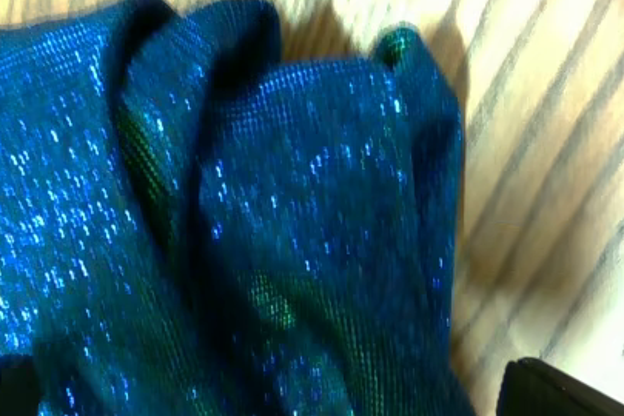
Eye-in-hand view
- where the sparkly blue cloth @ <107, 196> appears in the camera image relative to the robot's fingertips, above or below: above
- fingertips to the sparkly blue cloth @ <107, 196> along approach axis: 0.6in
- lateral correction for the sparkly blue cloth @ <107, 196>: left
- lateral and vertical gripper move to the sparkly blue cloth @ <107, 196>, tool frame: left by 1.2in; up by 1.2in
